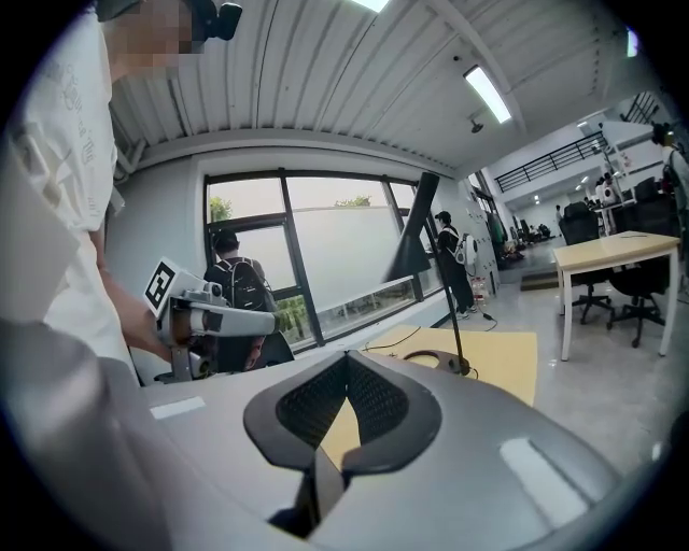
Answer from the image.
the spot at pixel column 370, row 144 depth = 198 centimetres
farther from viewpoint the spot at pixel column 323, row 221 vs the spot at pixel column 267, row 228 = the spot at pixel column 323, row 221
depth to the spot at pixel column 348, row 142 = 181 centimetres
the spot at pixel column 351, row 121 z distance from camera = 158 centimetres
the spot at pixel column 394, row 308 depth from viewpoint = 229 centimetres
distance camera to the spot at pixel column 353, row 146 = 184 centimetres
